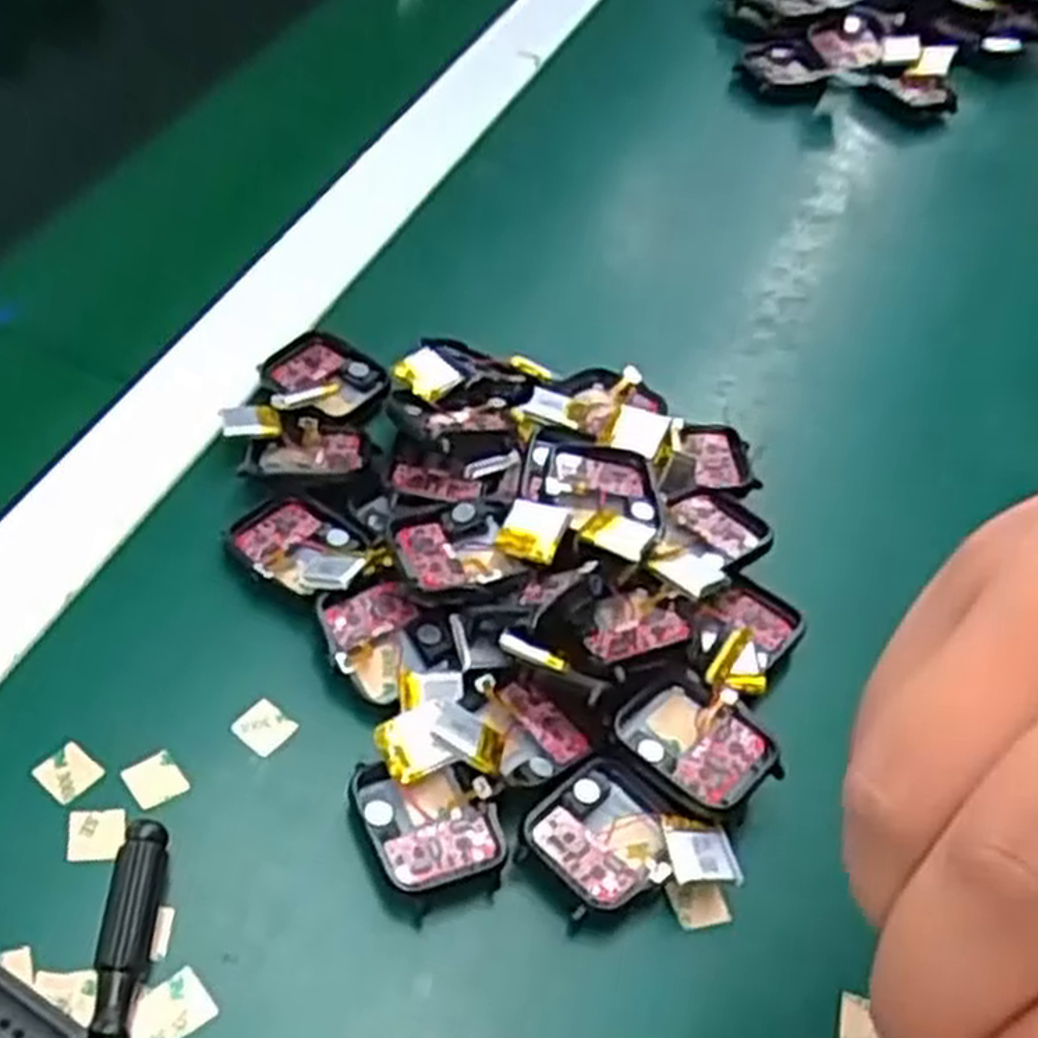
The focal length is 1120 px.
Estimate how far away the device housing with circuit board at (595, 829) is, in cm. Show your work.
Edge pixels: (562, 781), (643, 899)
Real span ≈ 4.1 cm
Span in pixels = sqrt((643 - 562)^2 + (899 - 781)^2) = 143 px
Distance from the camera = focal length * real span / span in pixels = 1120 * 4.1 / 143 = 32.1 cm
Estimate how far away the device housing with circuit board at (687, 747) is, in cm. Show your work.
Edge pixels: (644, 687), (748, 799)
Real span ≈ 4.6 cm
Span in pixels = sqrt((748 - 644)^2 + (799 - 687)^2) = 153 px
Distance from the camera = focal length * real span / span in pixels = 1120 * 4.6 / 153 = 33.7 cm
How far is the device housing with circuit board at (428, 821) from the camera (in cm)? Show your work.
Edge pixels: (358, 829), (502, 829)
Real span ≈ 4.2 cm
Span in pixels = 502 - 358 = 144 px
Distance from the camera = focal length * real span / span in pixels = 1120 * 4.2 / 144 = 32.7 cm
